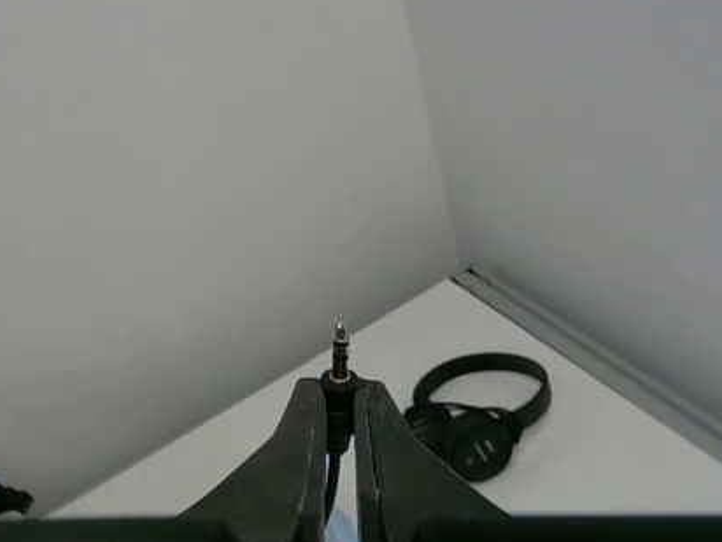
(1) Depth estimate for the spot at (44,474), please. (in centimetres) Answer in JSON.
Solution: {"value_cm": 90}
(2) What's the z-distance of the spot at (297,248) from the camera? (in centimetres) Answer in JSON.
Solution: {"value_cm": 96}
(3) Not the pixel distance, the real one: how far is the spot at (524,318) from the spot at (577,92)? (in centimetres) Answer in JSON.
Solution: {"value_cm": 31}
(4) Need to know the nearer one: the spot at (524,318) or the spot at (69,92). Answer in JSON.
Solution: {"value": "spot at (69,92)"}
